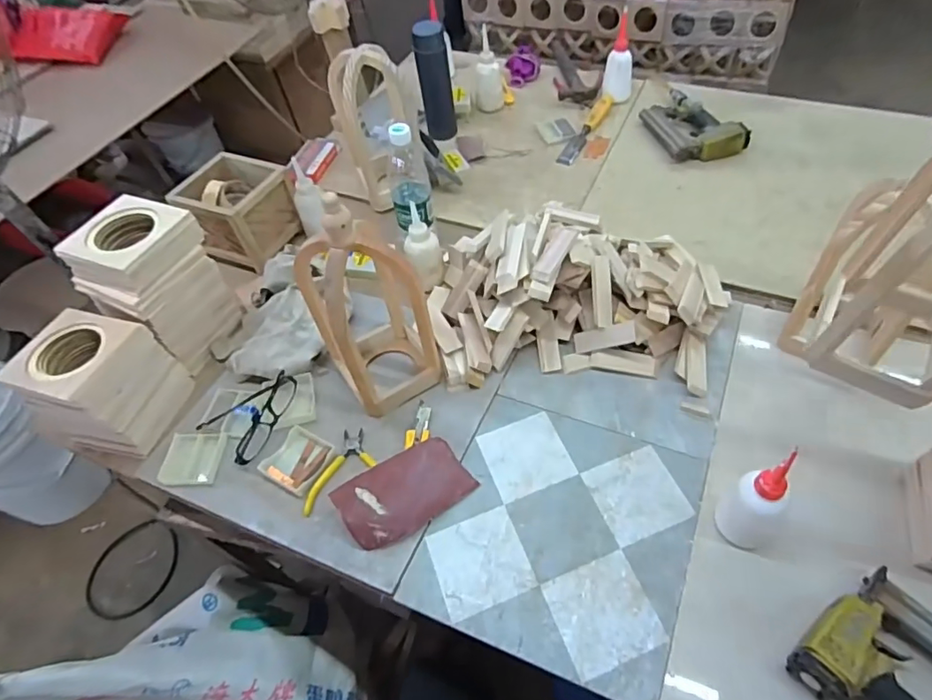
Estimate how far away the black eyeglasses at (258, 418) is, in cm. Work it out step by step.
Opposite edges: (199, 431), (288, 374)
Actual size ≈ 14.7 cm
Size in pixels = √((288 − 199)² + (431 − 374)²) = 106 px
Focal length ≈ 530 px
Depth = focal length × actual size ÷ size in pixels = 530 × 14.7 ÷ 106 = 73.5 cm
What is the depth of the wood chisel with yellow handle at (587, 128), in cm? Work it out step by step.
Opposite edges: (609, 96), (562, 165)
Actual size ≈ 17.8 cm
Size in pixels = √((609 − 562)² + (165 − 96)²) = 83 px
Depth = focal length × actual size ÷ size in pixels = 530 × 17.8 ÷ 83 = 113.7 cm
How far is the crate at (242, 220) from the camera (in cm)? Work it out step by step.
Opposite edges: (209, 161), (279, 251)
Actual size ≈ 20.0 cm
Size in pixels = √((279 − 209)² + (251 − 161)²) = 114 px
Depth = focal length × actual size ÷ size in pixels = 530 × 20.0 ÷ 114 = 93.0 cm
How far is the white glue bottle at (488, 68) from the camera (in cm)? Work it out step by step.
Opposite edges: (485, 23), (486, 112)
Actual size ≈ 19.4 cm
Size in pixels = √((486 − 485)² + (112 − 23)²) = 89 px
Depth = focal length × actual size ÷ size in pixels = 530 × 19.4 ÷ 89 = 115.5 cm
